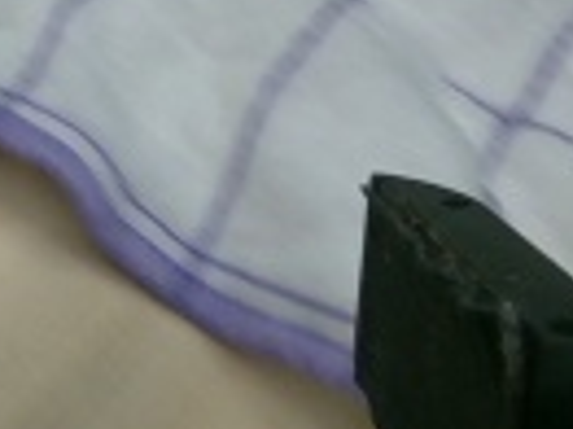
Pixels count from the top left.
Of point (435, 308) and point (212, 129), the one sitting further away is point (212, 129).
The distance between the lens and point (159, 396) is 153 millimetres.
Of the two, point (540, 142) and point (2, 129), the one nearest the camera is point (2, 129).
